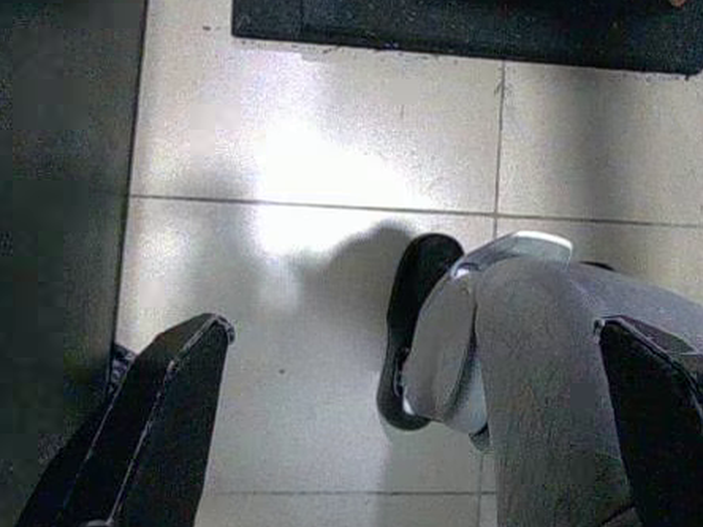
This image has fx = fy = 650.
[request] Say whether the spot at x=262, y=301 is located less than 30 cm from the camera that shot this.
[reply] no
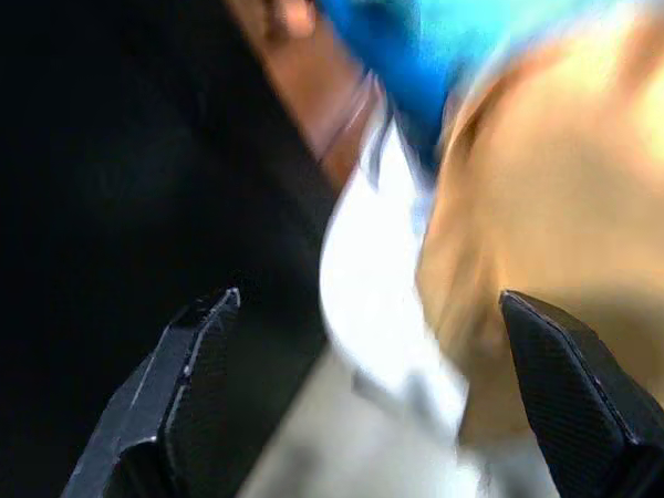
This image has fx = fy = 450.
[request] Say whether the spot at x=487, y=246 is located less than 30 cm from the camera that shot this.
[reply] yes
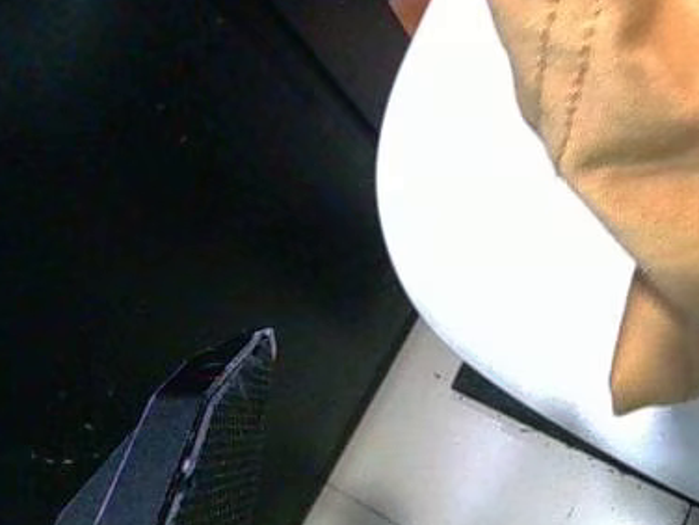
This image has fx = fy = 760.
[request] Say whether the spot at x=525, y=272 is located less than 83 cm from the camera that shot this.
[reply] yes
